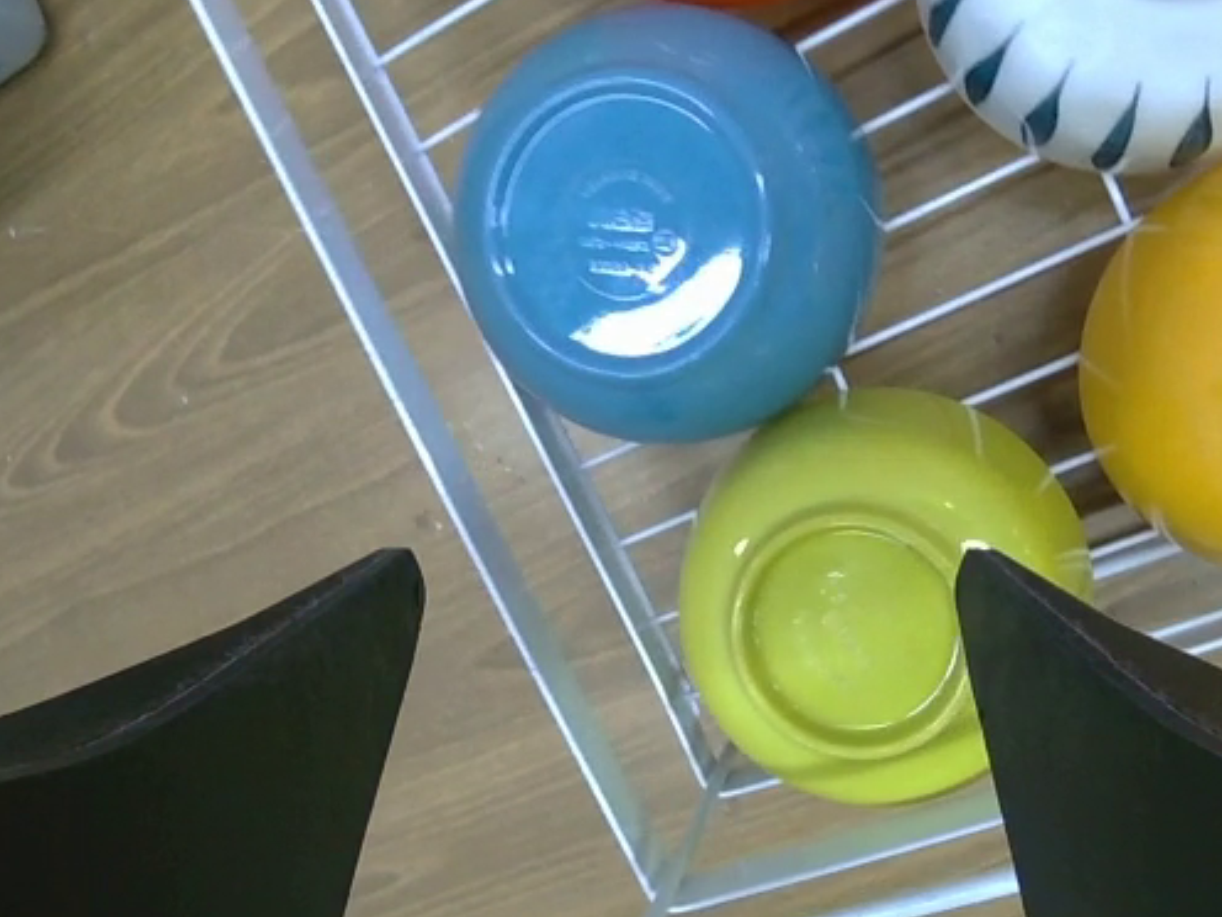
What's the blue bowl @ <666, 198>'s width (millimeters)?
105 mm
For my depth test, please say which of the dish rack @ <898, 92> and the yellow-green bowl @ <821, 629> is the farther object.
the dish rack
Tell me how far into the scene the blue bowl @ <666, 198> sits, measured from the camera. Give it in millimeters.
223 mm
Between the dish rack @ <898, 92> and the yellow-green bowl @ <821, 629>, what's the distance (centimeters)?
16.7 cm
